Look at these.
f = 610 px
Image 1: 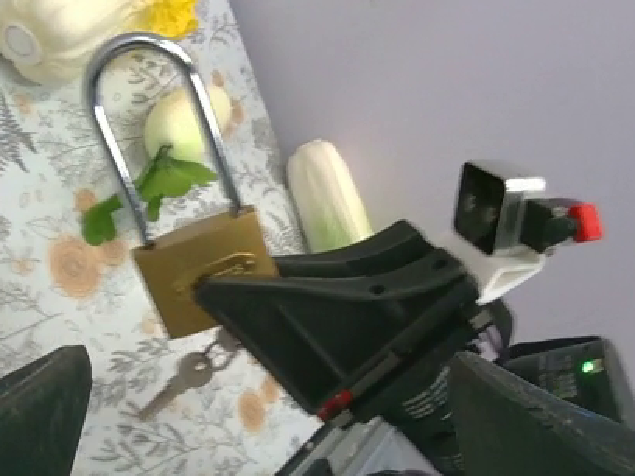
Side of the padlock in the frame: left.
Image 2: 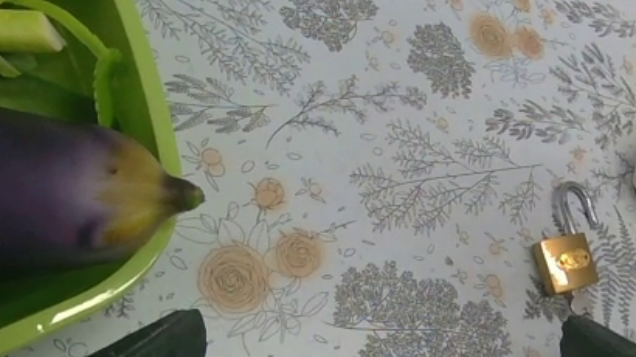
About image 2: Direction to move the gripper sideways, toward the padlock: right.
